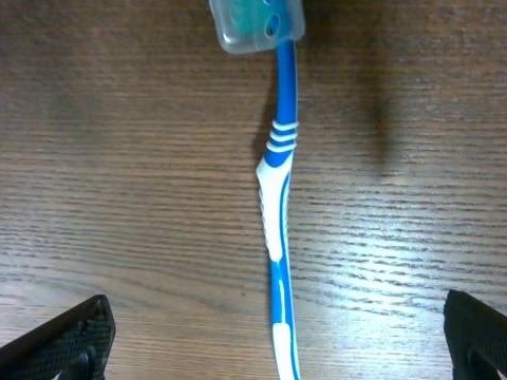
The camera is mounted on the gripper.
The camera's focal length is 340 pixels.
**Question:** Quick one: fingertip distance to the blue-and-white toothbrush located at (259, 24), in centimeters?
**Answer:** 8.0

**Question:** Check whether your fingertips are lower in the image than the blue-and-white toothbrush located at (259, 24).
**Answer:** yes

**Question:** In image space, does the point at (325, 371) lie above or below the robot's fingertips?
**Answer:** below

